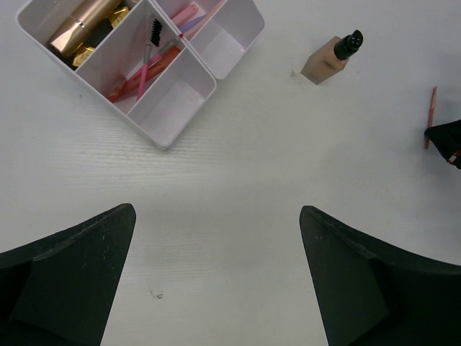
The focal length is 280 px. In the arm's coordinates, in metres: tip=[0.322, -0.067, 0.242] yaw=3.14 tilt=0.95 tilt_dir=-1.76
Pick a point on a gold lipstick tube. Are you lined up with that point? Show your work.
Gold lipstick tube: pixel (73, 32)
Spot straight below the gripper: (179, 197)
Error right in the picture ≈ -0.106 m
Error up in the picture ≈ 0.151 m
Picture right, in the arm's axes = (cos(yaw), sin(yaw)) = (cos(3.14), sin(3.14)) = (-1.000, 0.002)
Picture up, in the arm's axes = (-sin(yaw), cos(yaw)) = (-0.002, -1.000)
Move = error right · picture right + error up · picture up = -0.106 · (-1.000, 0.002) + 0.151 · (-0.002, -1.000) = (0.106, -0.151) m
Goal = tip + move = (0.322, -0.067) + (0.106, -0.151) = (0.428, -0.218) m
Length of the move = √(0.106² + (-0.151)²) = 0.184 m
Lined up (within 0.02 m)? 0.184 ≥ 0.02, so no
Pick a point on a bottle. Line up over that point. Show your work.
Bottle: pixel (330, 59)
Spot straight below the gripper: (179, 197)
Error right in the picture ≈ 0.178 m
Error up in the picture ≈ 0.172 m
Picture right, in the arm's axes = (cos(yaw), sin(yaw)) = (cos(3.14), sin(3.14)) = (-1.000, 0.002)
Picture up, in the arm's axes = (-sin(yaw), cos(yaw)) = (-0.002, -1.000)
Move = error right · picture right + error up · picture up = 0.178 · (-1.000, 0.002) + 0.172 · (-0.002, -1.000) = (-0.178, -0.172) m
Goal = tip + move = (0.322, -0.067) + (-0.178, -0.172) = (0.144, -0.239) m
Length of the move = √((-0.178)² + (-0.172)²) = 0.248 m
Lined up before the move (within 0.02 m)? 0.248 ≥ 0.02, so no
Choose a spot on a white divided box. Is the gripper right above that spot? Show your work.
White divided box: pixel (175, 95)
Spot straight below the gripper: (179, 197)
Error right in the picture ≈ -0.007 m
Error up in the picture ≈ 0.130 m
Picture right, in the arm's axes = (cos(yaw), sin(yaw)) = (cos(3.14), sin(3.14)) = (-1.000, 0.002)
Picture up, in the arm's axes = (-sin(yaw), cos(yaw)) = (-0.002, -1.000)
Move = error right · picture right + error up · picture up = -0.007 · (-1.000, 0.002) + 0.130 · (-0.002, -1.000) = (0.007, -0.130) m
Goal = tip + move = (0.322, -0.067) + (0.007, -0.130) = (0.329, -0.197) m
Length of the move = √(0.007² + (-0.130)²) = 0.130 m
Lined up (within 0.02 m)? 0.130 ≥ 0.02, so no
